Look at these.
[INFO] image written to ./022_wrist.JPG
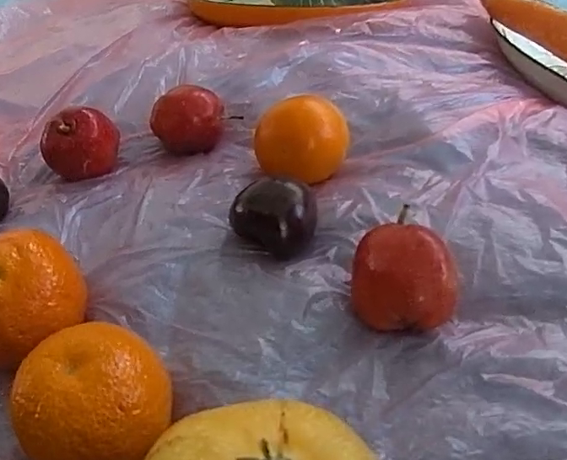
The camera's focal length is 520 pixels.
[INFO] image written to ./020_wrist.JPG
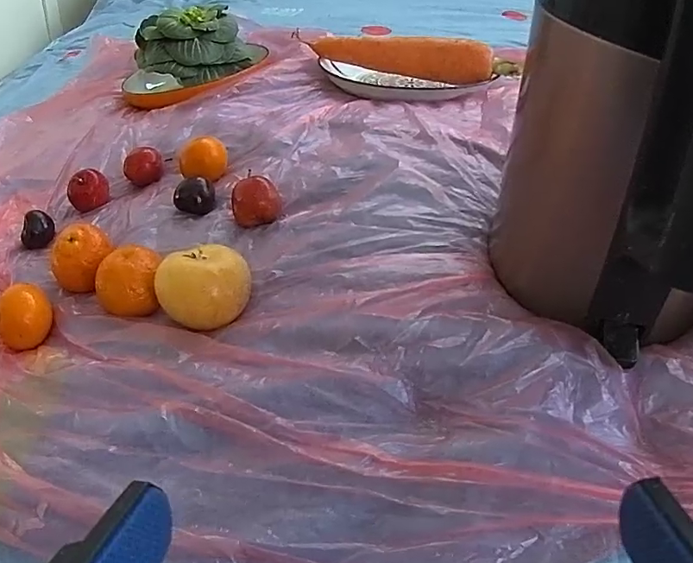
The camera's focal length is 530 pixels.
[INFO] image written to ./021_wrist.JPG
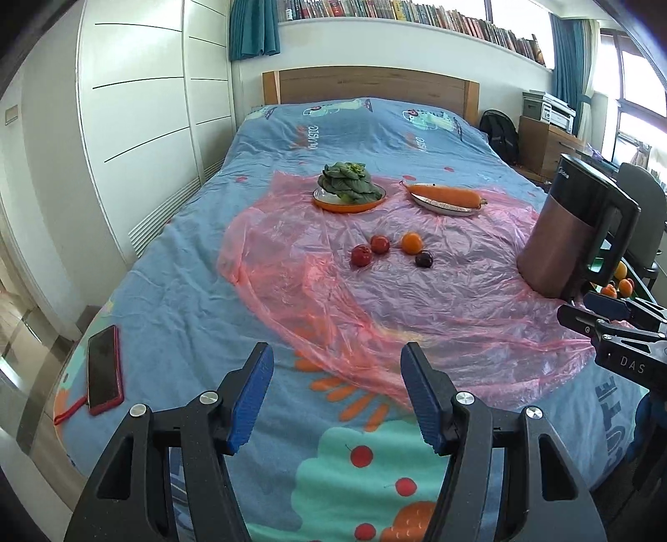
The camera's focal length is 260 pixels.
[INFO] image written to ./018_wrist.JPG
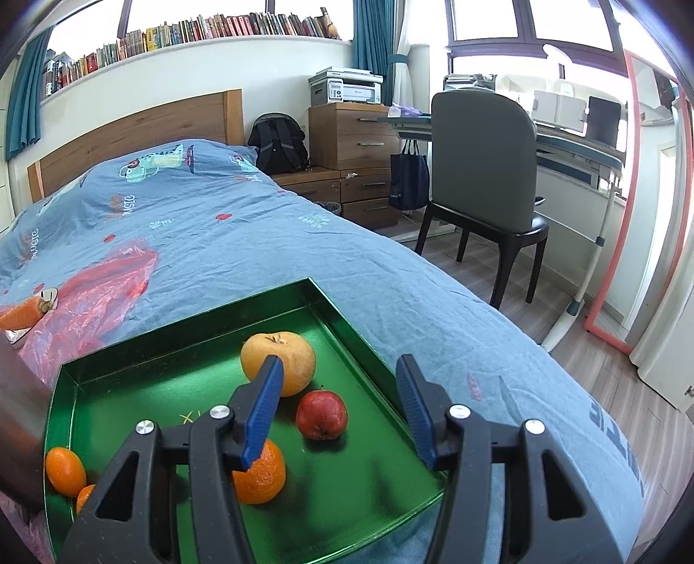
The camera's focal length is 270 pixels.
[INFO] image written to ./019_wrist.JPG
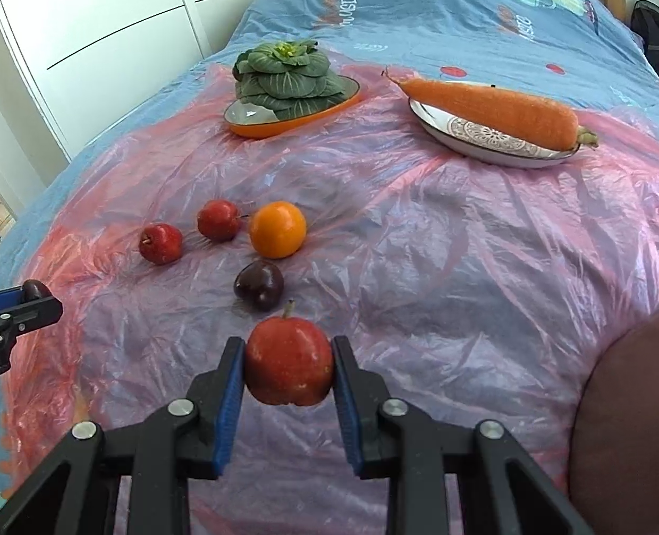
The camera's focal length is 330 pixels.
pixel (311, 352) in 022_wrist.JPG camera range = 14.7 cm
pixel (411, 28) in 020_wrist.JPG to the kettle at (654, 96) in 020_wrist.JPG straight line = 58.3 cm
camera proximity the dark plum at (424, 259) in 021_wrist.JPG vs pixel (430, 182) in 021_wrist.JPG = the dark plum at (424, 259) in 021_wrist.JPG
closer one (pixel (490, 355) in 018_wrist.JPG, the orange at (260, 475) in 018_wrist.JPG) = the orange at (260, 475) in 018_wrist.JPG
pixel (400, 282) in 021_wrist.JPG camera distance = 36.4 cm
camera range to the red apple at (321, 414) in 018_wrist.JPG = 14.8 cm
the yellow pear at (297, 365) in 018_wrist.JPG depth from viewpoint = 16.8 cm
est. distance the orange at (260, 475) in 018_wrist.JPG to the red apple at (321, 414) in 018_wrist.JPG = 5.3 cm
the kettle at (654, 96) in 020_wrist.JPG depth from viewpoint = 17.6 cm
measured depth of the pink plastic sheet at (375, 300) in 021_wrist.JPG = 33.9 cm
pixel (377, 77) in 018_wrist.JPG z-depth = 132.7 cm
